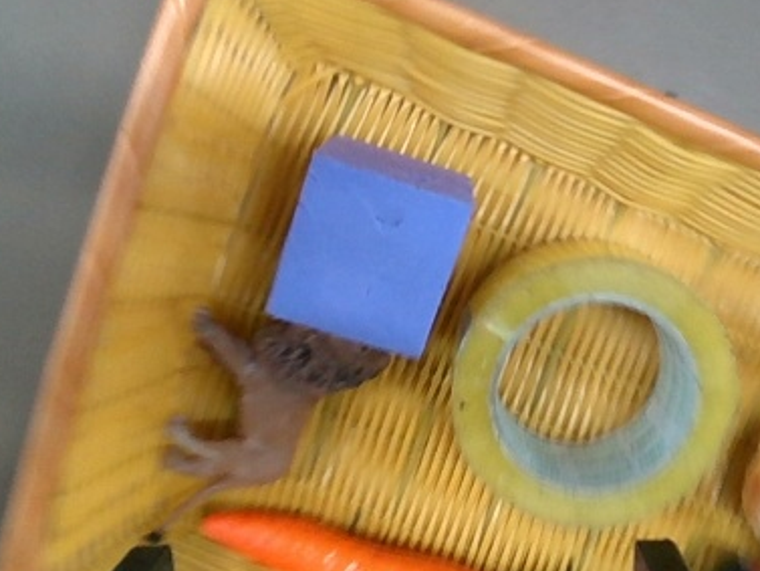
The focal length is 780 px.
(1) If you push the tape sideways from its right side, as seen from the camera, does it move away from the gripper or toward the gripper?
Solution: toward the gripper
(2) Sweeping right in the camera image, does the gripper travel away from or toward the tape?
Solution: toward
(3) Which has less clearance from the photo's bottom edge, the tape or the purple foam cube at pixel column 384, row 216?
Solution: the tape
